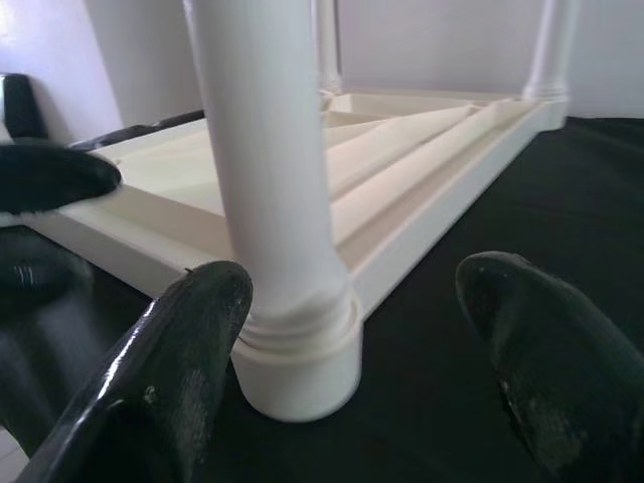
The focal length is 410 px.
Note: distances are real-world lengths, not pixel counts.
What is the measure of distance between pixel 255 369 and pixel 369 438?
0.170 ft

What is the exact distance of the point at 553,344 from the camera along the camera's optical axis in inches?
2.69

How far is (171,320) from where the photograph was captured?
0.069m

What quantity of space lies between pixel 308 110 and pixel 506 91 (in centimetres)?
49.3

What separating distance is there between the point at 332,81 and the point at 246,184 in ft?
1.850

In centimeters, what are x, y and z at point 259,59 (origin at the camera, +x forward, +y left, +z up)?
(11.5, 1.8, 5.0)

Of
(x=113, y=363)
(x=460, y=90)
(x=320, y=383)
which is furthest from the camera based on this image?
(x=460, y=90)

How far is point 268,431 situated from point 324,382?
0.033 meters

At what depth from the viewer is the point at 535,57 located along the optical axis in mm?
464

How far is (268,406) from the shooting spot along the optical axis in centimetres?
15.8

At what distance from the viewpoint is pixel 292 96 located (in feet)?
0.401

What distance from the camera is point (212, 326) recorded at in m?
0.076

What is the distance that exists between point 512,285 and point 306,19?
94 millimetres

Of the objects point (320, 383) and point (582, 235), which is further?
point (582, 235)

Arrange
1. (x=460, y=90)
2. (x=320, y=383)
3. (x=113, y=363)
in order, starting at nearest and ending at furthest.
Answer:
(x=113, y=363), (x=320, y=383), (x=460, y=90)

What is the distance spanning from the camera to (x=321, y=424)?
16.3 centimetres

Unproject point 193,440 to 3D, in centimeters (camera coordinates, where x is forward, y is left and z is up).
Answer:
(6.5, 2.1, -3.3)

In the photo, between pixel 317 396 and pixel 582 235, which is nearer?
pixel 317 396

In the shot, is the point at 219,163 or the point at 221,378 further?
the point at 219,163

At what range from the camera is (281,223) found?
134 millimetres

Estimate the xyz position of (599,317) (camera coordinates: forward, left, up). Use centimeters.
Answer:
(6.8, -4.7, -1.4)

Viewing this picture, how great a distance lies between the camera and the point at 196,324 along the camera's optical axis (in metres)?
0.072

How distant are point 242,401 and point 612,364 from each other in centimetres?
14.8
